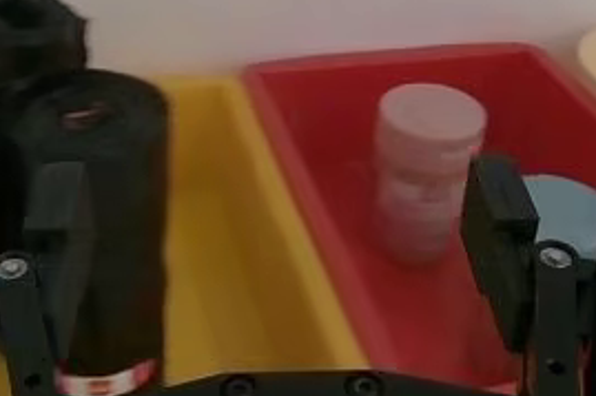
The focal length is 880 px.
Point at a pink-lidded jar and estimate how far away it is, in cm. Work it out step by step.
Location: (428, 138)
Edge pixels: (414, 261), (436, 85)
Size in pixels = √((436 − 414)² + (261 − 85)²) = 177 px
Physical size ≈ 9.5 cm
Distance from the camera = focal length × physical size / size in pixels = 880 × 9.5 / 177 = 47.2 cm
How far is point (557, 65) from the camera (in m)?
0.52
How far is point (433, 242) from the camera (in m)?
0.45
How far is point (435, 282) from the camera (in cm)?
45.6
